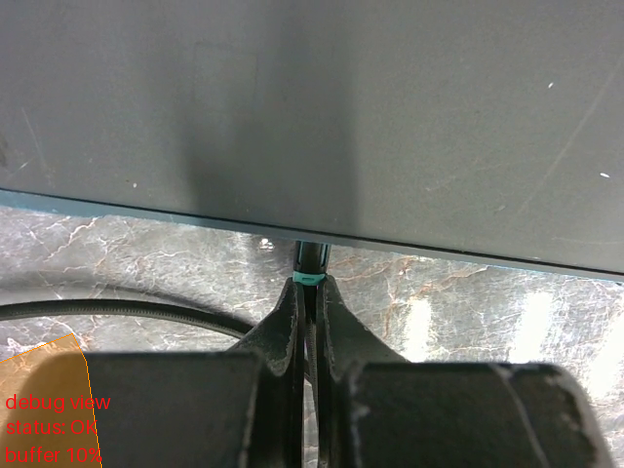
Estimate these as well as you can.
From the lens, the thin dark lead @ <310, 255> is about 132 mm away.
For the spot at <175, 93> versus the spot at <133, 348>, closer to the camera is the spot at <175, 93>.
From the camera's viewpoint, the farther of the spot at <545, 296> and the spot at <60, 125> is the spot at <545, 296>.
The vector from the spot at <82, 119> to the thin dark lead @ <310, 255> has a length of 77 mm.
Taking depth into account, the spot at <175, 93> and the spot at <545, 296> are 167 mm apart.
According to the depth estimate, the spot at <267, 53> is 75 mm from the camera.
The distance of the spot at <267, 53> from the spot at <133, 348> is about 154 mm.
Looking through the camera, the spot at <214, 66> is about 76 mm away.
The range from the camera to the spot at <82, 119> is 80 mm.
